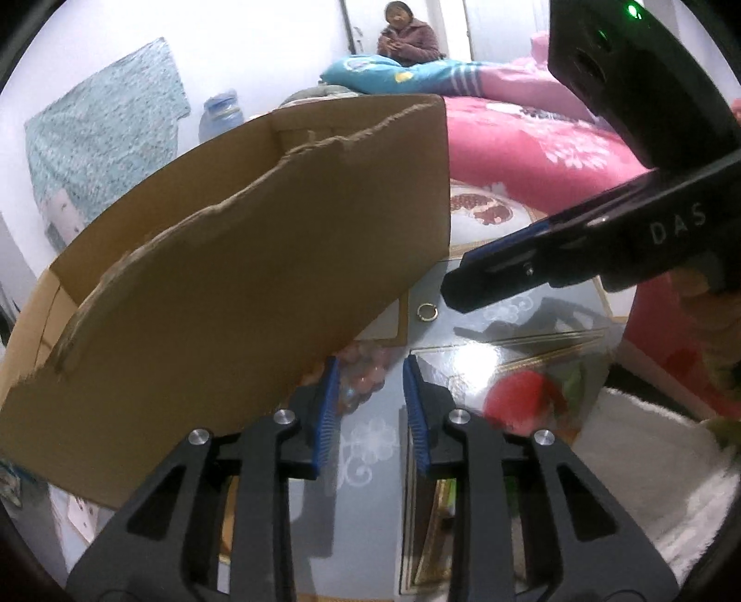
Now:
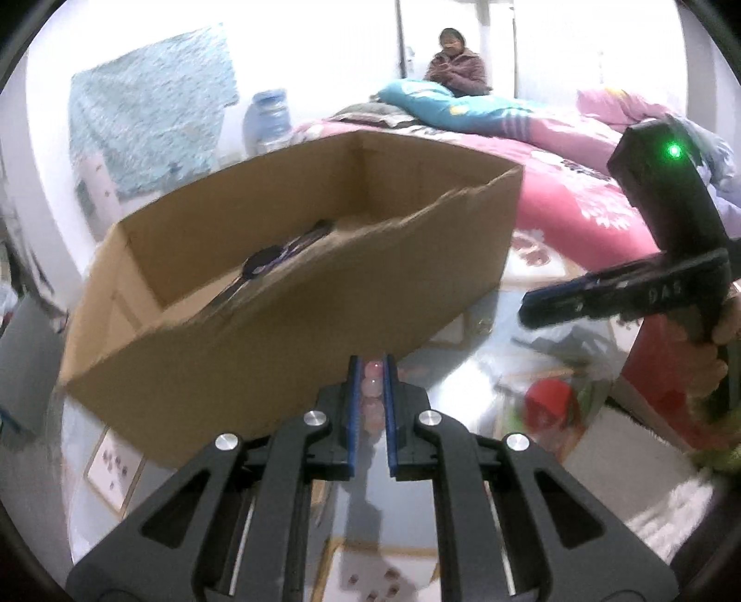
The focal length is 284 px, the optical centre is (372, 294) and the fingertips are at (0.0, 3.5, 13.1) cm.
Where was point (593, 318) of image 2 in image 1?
[565, 281]
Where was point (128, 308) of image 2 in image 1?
[48, 346]
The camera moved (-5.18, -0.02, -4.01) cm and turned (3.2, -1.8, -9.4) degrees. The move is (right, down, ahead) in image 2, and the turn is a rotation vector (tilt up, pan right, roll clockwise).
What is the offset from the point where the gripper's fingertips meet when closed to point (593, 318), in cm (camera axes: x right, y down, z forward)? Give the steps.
Same point in image 1: (565, 281)
Lens distortion: too large to triangulate
Estimated depth ~ 12.2 cm
Right of the camera ~ 12.3 cm
Down from the camera ~ 1.3 cm
From the fingertips = (right, down, depth) - fingertips = (12.3, 1.3, 12.2) - (0.0, 3.5, 13.1) = (12.3, -2.2, -0.9) cm
Between the fingers? no
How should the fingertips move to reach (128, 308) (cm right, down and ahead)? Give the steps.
Same point in image 1: (48, 346)
Lens distortion: too large to triangulate
Estimated depth ~ 16.0 cm
Right of the camera ~ -19.0 cm
Down from the camera ~ 1.1 cm
From the fingertips = (right, down, depth) - fingertips = (-19.0, 1.1, 16.0) - (0.0, 3.5, 13.1) = (-19.0, -2.4, 2.9) cm
Between the fingers? no
